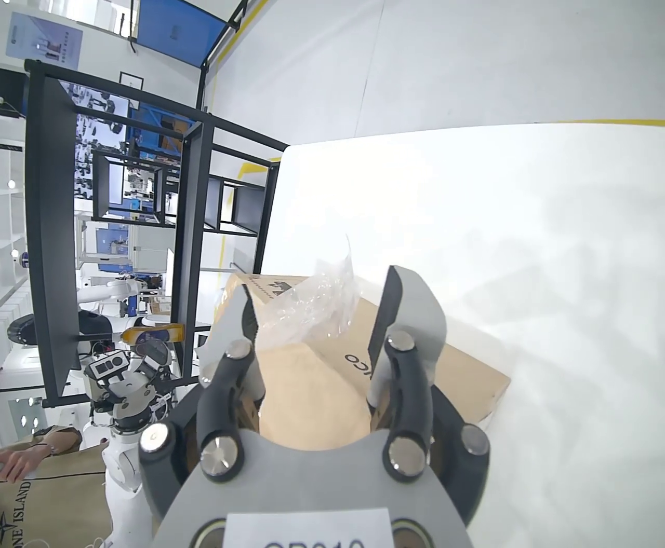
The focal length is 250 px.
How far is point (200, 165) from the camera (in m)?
0.598
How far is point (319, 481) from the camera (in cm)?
5.5
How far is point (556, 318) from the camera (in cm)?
19.4
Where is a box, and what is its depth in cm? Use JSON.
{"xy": [310, 379], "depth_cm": 18.6}
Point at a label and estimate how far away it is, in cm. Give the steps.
Location: (349, 528)
Endpoints: (225, 528), (391, 528)
Apparent size = 391 - 225 = 166 px
True size ≈ 3.3 cm
Distance = focal length * true size / apparent size = 250 * 3.3 / 166 = 5.0 cm
